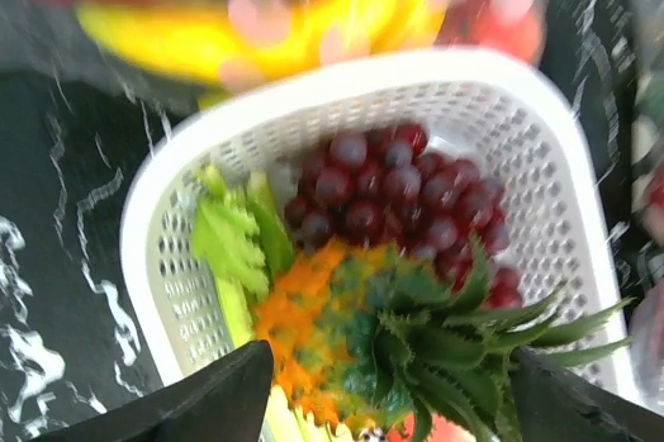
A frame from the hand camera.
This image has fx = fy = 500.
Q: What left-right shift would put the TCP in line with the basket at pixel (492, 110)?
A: 5.4 centimeters right
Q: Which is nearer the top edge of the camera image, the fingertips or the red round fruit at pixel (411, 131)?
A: the red round fruit at pixel (411, 131)
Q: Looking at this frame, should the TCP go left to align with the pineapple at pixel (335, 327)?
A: yes
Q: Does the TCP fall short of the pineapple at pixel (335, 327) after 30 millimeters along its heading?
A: yes
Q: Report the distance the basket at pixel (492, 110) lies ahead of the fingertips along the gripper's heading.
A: approximately 17.6 centimeters
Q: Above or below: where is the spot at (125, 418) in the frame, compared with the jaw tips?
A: below
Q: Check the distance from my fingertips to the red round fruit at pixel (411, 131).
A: approximately 17.7 centimeters
